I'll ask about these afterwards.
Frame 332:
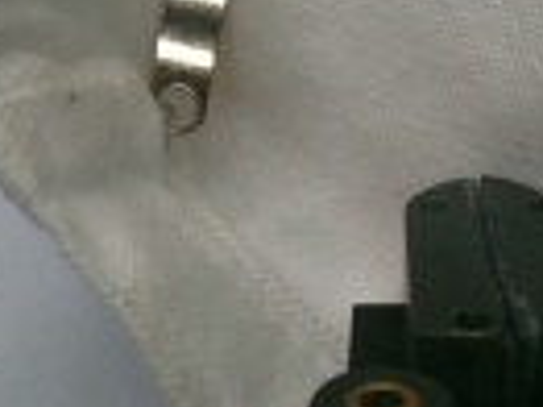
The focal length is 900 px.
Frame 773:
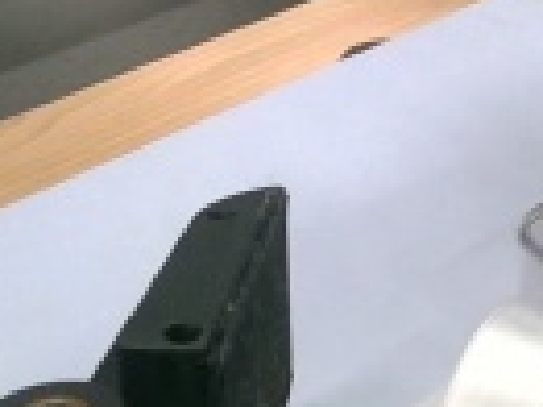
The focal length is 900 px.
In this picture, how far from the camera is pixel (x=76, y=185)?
41.5 cm

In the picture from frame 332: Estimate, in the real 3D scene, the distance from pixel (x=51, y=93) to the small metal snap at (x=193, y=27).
2.0 cm

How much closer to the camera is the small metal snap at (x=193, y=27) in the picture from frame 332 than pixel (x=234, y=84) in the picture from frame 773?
37.9 cm

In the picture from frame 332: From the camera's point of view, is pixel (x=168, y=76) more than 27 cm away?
no

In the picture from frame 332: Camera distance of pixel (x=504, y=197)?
9.9 cm

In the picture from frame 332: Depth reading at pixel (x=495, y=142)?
10.4 cm

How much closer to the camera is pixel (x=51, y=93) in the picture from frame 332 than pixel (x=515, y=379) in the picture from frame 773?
8.5 cm

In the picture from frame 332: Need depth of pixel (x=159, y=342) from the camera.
10.1 cm

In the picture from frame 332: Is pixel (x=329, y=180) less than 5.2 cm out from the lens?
no

